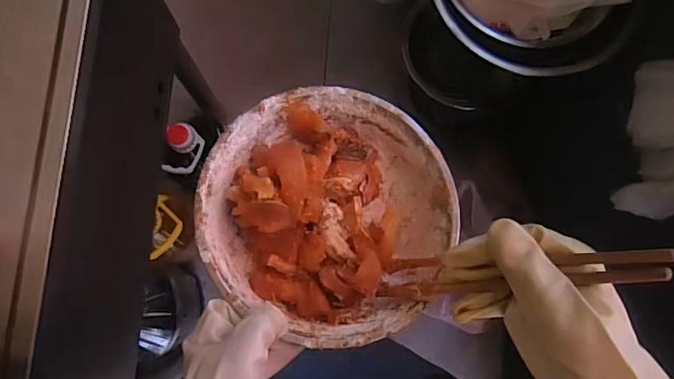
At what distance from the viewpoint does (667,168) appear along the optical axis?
26.58 inches

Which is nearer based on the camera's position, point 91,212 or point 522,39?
point 91,212

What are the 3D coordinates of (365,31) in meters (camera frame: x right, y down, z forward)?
(0.076, -0.415, 1.334)

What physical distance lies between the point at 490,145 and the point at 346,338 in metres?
0.83

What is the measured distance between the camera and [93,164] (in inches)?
28.15

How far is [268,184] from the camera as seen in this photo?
1.243 ft

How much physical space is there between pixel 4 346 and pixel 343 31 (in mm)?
1017

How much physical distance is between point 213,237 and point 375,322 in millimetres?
140

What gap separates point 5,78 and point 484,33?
672 millimetres

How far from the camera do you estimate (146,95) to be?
78.2 cm

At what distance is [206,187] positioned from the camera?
390mm

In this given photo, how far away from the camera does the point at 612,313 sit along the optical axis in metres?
0.30

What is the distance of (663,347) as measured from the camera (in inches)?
33.17

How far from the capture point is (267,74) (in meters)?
1.39

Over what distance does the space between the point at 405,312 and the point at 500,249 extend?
98mm

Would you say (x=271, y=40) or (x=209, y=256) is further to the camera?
(x=271, y=40)

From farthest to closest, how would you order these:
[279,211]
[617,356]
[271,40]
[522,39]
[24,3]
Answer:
[271,40], [522,39], [24,3], [279,211], [617,356]

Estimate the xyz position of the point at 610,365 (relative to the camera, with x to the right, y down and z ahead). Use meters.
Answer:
(0.154, 0.099, 0.287)

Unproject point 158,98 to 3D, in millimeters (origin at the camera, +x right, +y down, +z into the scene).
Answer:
(-285, -145, 813)

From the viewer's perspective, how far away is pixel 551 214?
1.04 m

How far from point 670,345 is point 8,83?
3.392ft

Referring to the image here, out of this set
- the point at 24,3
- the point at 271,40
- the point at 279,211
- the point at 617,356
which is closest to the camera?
the point at 617,356

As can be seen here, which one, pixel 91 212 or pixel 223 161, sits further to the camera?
pixel 91 212
